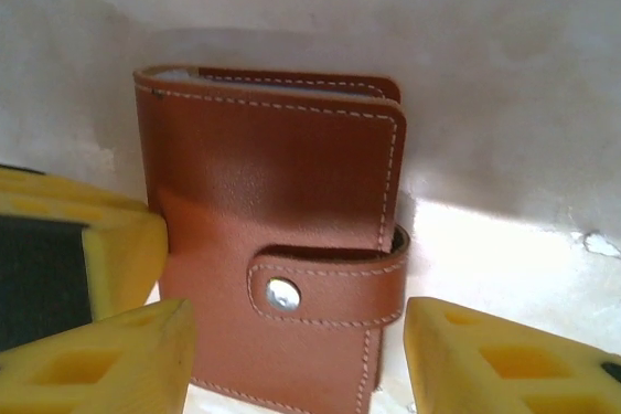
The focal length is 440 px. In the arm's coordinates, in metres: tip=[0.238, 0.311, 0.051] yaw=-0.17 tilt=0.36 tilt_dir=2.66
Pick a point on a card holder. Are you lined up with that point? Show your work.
Card holder: at (272, 166)
Spot straight below the gripper: (322, 273)
Gap right in the image ≈ -0.014 m
Gap up in the image ≈ 0.027 m
Image right, in the arm's axes = (cos(yaw), sin(yaw)) = (cos(-0.17), sin(-0.17)) = (0.986, -0.169)
Image up, in the arm's axes = (-sin(yaw), cos(yaw)) = (0.169, 0.986)
Move = gap right · image right + gap up · image up = -0.014 · (0.986, -0.169) + 0.027 · (0.169, 0.986) = (-0.009, 0.029) m
Goal = tip + move = (0.238, 0.311) + (-0.009, 0.029) = (0.229, 0.340) m
Length of the move = √((-0.009)² + 0.029²) = 0.030 m
Lined up (within 0.02 m)? 0.030 ≥ 0.02, so no
